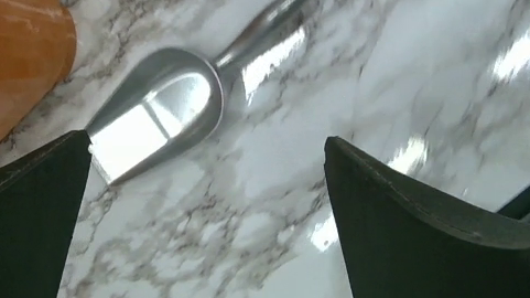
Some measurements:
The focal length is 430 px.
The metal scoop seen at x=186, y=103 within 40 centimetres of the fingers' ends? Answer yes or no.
Yes
